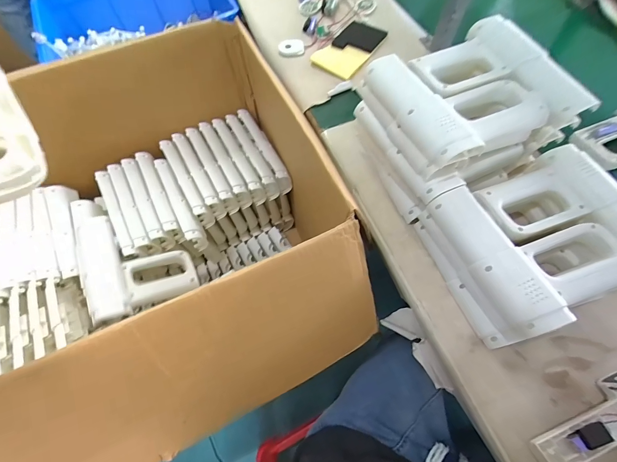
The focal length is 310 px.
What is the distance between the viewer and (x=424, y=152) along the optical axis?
16.74 inches

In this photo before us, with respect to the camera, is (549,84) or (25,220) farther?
(25,220)

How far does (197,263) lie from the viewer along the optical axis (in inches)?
30.47

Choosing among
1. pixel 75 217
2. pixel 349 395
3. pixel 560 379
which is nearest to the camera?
pixel 560 379

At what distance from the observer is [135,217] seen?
61.9cm

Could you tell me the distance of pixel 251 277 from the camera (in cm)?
50.0

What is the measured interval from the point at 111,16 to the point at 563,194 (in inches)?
53.65

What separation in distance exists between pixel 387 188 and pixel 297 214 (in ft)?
0.867

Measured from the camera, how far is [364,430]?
529mm

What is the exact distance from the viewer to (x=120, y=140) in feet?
2.294

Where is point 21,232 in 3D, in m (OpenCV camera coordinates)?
(-0.557, 0.003, 0.606)

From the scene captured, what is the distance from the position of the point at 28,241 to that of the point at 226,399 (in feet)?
1.597

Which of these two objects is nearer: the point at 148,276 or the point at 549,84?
the point at 549,84

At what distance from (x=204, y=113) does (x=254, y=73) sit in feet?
0.574

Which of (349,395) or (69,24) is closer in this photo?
(349,395)

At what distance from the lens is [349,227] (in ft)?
1.237

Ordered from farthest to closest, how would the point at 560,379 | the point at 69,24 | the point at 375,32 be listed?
the point at 69,24 → the point at 375,32 → the point at 560,379

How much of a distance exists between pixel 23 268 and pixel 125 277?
0.620 feet

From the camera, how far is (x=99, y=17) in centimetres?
103.7

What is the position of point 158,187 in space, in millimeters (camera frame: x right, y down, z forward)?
(-309, -89, 644)

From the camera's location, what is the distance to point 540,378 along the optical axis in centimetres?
40.8

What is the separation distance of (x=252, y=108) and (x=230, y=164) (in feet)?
0.472

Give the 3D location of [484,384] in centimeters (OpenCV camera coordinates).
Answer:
(23.2, 20.3, 41.4)
